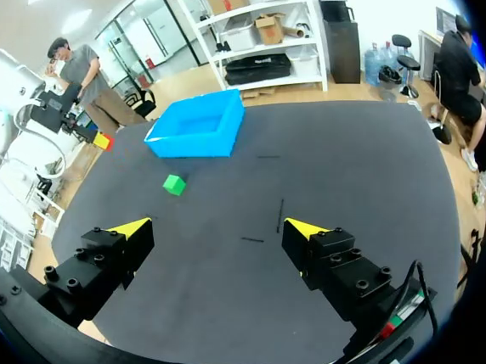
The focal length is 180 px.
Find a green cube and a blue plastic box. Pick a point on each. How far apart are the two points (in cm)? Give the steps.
Green cube: at (174, 183), depth: about 35.7 cm
Blue plastic box: at (187, 147), depth: about 39.7 cm
Difference in the image plane: about 7.9 cm
Depth difference = 39.7 - 35.7 = 4.0 cm
Total distance = sqrt(difference in the image plane^2 + depth difference^2) = sqrt(7.9^2 + 4.0^2) = 8.9 cm
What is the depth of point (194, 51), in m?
3.138
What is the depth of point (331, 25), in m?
1.040
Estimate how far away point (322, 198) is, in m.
0.250
